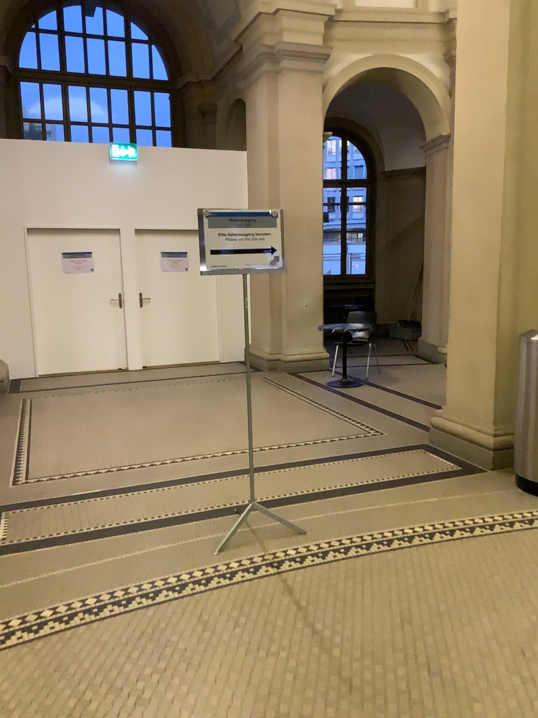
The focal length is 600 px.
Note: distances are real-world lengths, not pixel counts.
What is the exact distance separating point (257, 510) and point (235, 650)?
4.24 feet

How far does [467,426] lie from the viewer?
4.42 meters

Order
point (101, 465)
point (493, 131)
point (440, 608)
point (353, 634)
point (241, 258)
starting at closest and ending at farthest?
point (353, 634) → point (440, 608) → point (241, 258) → point (493, 131) → point (101, 465)

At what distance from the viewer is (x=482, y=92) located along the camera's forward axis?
4.11 m

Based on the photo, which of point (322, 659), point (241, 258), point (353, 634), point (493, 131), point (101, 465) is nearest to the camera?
point (322, 659)

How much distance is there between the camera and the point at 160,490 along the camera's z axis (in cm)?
389

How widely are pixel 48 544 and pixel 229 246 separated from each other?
6.03 ft

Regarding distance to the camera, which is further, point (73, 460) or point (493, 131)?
point (73, 460)

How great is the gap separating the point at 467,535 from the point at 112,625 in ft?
6.08

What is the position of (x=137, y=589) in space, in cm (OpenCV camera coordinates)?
(-59, 108, 270)

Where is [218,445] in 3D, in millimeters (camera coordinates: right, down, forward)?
(-397, 763, 4793)

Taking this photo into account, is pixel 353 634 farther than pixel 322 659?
Yes

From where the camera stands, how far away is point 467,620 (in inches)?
95.2

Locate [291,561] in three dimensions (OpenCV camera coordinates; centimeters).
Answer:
(12, 103, 293)

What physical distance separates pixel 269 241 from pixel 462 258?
1.87 metres

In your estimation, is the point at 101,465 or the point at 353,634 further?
the point at 101,465

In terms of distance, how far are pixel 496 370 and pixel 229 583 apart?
2499 millimetres

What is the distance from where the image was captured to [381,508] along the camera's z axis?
11.6ft

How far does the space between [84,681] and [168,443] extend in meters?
2.81

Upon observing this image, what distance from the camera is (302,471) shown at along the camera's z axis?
13.7ft

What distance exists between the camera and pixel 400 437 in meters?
4.86

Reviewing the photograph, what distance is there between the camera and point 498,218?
404cm

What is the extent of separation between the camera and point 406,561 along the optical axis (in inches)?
115
